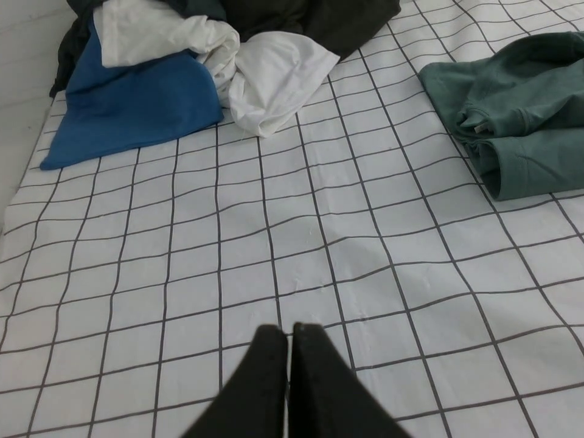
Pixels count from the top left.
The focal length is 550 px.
camera range to the point at (19, 179): 62.3 cm.
the point at (578, 83) depth from viewpoint: 51.8 cm.
range to the point at (5, 337): 45.6 cm.
